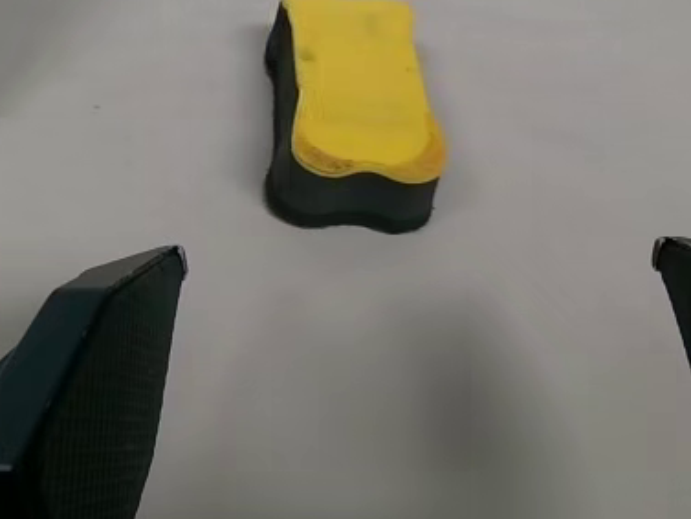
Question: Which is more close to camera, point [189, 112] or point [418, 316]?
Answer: point [418, 316]

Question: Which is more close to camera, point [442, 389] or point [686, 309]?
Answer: point [686, 309]

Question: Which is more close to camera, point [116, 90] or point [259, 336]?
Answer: point [259, 336]

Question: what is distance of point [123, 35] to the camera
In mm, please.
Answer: 182 mm

